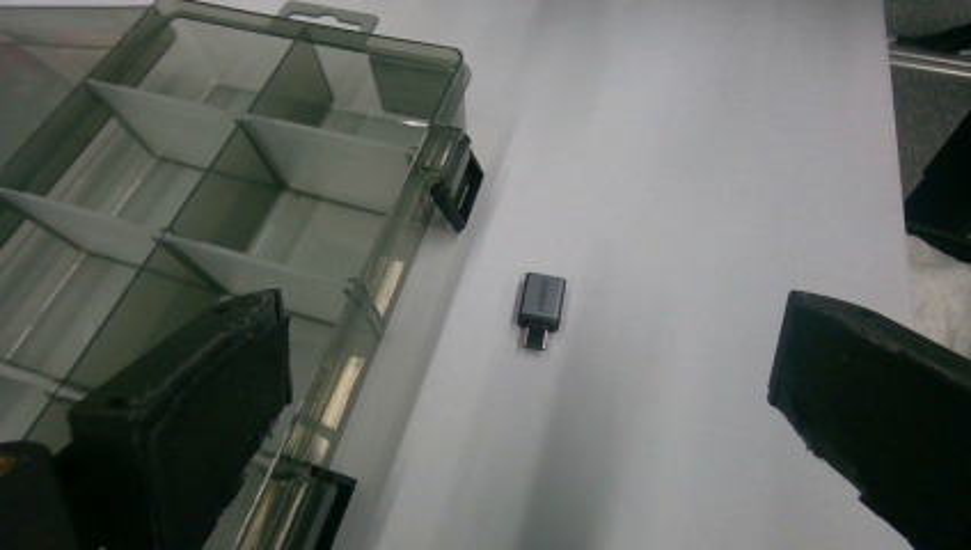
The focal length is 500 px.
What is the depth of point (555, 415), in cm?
16.4
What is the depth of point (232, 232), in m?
0.177
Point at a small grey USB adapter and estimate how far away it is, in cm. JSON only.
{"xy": [543, 287], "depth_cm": 17.4}
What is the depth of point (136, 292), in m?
0.143
